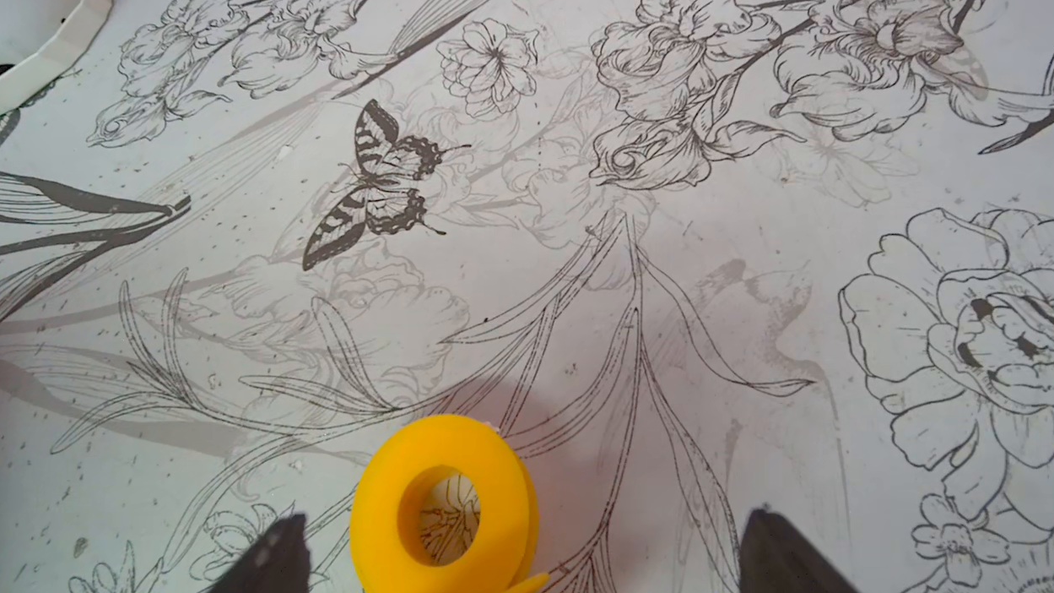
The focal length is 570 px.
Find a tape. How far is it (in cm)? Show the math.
Position in the image: (424, 592)
Edges: (356, 569), (524, 466)
Apparent size = sqrt((524 - 356)^2 + (569 - 466)^2) = 197 px
True size ≈ 5.9 cm
Depth = focal length * true size / apparent size = 570 * 5.9 / 197 = 17.1 cm
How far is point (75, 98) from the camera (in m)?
0.34
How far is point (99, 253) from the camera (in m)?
0.28
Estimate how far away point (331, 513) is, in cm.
21.0
